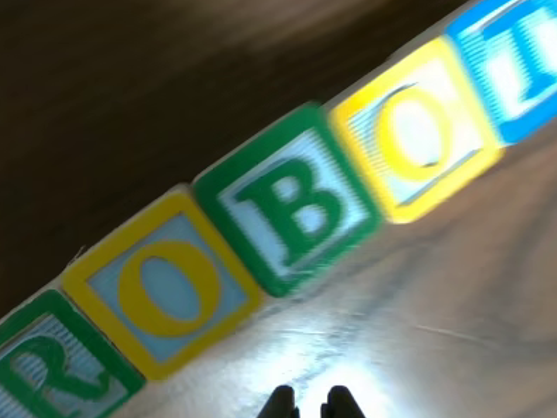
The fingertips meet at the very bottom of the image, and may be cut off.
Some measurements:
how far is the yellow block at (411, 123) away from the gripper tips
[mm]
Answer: 64 millimetres.
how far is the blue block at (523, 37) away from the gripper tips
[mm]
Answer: 93 millimetres.
